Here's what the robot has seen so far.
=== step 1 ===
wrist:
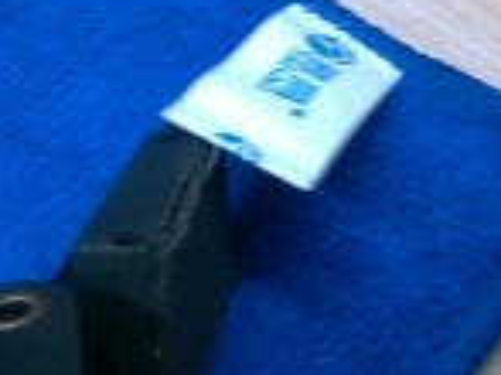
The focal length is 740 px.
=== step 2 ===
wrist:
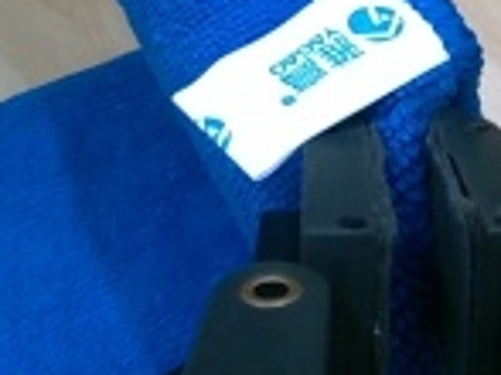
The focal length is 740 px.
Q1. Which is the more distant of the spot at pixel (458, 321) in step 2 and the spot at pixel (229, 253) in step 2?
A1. The spot at pixel (229, 253) in step 2.

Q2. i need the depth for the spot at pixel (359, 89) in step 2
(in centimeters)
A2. 9.1cm from the camera.

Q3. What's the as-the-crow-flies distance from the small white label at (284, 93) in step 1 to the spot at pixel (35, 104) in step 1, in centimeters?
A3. I get 3.6cm.

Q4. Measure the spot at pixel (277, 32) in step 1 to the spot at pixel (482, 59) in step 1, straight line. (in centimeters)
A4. roughly 4.2cm

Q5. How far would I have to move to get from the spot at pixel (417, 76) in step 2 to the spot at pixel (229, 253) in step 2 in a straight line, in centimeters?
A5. About 10.2cm, straight-line.

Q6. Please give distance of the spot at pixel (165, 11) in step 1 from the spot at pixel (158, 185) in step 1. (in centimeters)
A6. I'd say 3.9cm.

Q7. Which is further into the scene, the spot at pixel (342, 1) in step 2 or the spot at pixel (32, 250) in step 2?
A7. The more distant is the spot at pixel (32, 250) in step 2.

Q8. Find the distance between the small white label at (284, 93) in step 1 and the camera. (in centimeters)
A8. 8.7cm or so.

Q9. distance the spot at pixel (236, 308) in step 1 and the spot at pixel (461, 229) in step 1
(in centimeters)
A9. Close to 2.9cm.

